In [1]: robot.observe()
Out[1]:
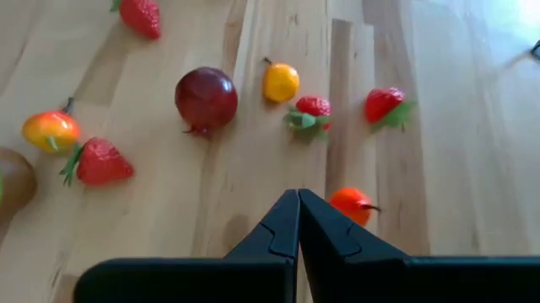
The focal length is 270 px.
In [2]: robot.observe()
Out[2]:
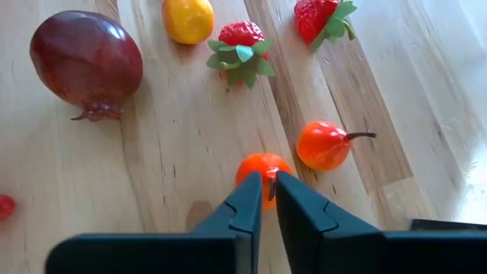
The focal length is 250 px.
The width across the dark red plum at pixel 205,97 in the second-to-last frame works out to 4.3 cm.
